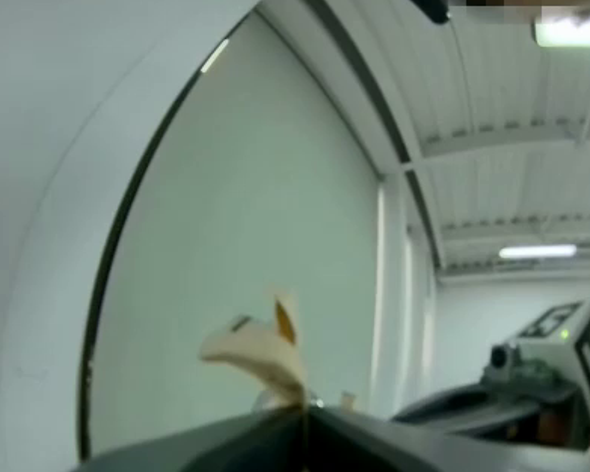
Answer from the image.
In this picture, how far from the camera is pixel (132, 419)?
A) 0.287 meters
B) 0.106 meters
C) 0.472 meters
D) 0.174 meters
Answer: A)
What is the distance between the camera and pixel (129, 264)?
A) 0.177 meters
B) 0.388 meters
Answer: B)
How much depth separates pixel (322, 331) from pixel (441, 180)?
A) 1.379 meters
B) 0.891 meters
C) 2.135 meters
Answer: A)
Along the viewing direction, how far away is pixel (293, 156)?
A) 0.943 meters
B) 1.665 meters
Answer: A)
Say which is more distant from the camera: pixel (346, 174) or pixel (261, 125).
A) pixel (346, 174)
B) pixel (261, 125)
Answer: A)
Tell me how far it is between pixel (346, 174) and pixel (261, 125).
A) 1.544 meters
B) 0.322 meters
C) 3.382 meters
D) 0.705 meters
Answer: D)
